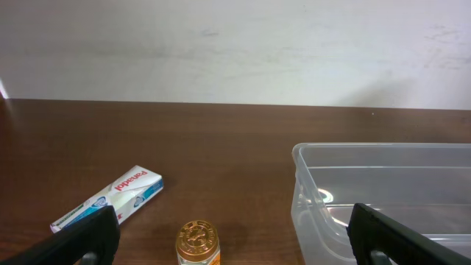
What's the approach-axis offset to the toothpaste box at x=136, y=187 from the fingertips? The toothpaste box at x=136, y=187 is 17.7 centimetres ahead.
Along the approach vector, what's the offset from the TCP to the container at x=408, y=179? It's 18.4 centimetres.
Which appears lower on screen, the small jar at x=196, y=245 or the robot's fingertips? The small jar at x=196, y=245 is lower in the image.
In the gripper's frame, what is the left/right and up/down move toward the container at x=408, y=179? The in-plane displacement from the gripper axis to the container at x=408, y=179 amounts to 22.7 centimetres to the right and 12.1 centimetres down.
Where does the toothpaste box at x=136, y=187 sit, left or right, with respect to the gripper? Pretty sure it's left.
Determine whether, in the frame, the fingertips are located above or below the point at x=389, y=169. In the frame, the fingertips are below the point at x=389, y=169.
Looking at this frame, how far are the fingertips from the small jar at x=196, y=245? It measures 14.5 centimetres.
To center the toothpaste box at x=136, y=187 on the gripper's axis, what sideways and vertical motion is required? The alignment correction needed for the toothpaste box at x=136, y=187 in the gripper's own frame is 13.1 centimetres to the left and 12.8 centimetres down.
